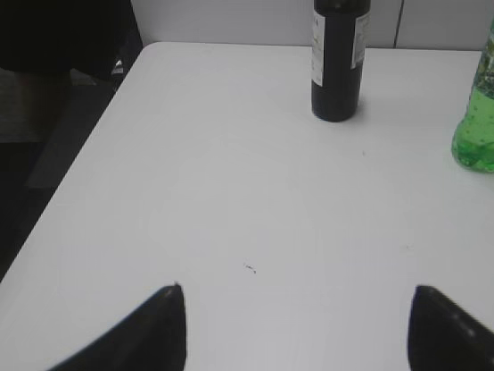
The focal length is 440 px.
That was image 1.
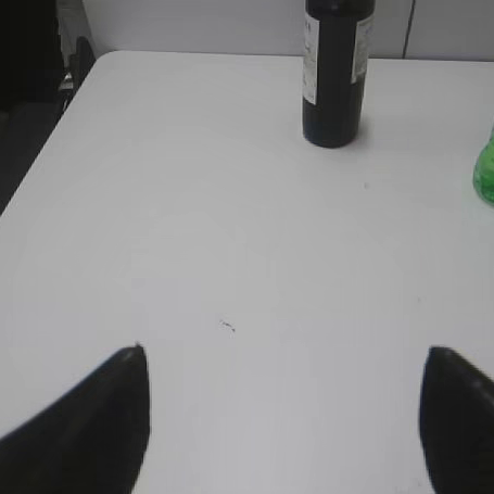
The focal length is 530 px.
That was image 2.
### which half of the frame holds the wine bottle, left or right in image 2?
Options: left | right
right

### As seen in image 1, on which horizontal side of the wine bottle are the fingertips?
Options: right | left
left

